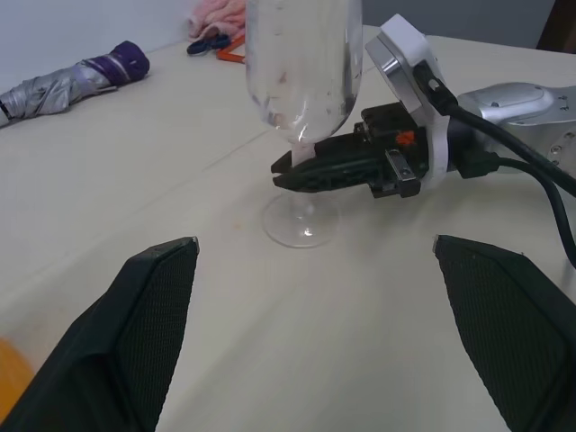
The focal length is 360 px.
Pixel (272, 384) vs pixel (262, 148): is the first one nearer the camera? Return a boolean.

True

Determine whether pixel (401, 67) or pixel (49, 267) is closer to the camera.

Should be pixel (401, 67).

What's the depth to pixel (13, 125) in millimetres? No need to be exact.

Estimated at 462 mm.

